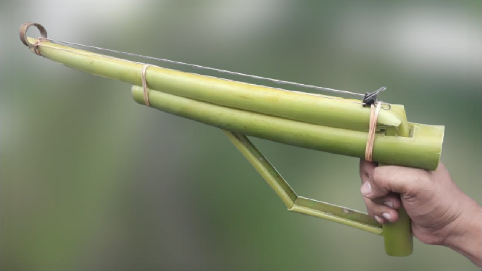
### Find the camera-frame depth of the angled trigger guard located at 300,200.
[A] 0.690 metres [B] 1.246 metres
[A] 0.690 metres

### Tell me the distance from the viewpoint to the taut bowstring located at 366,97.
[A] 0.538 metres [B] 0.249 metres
[A] 0.538 metres

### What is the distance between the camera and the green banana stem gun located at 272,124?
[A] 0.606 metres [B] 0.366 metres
[A] 0.606 metres

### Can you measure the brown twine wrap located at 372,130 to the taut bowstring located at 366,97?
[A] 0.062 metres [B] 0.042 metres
[B] 0.042 metres

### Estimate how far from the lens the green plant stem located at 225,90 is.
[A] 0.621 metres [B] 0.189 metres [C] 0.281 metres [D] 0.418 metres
[A] 0.621 metres

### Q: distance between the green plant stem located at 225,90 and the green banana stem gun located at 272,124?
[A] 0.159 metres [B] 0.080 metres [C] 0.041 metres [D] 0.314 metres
[B] 0.080 metres

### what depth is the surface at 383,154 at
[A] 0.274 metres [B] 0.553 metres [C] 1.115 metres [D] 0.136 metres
[B] 0.553 metres

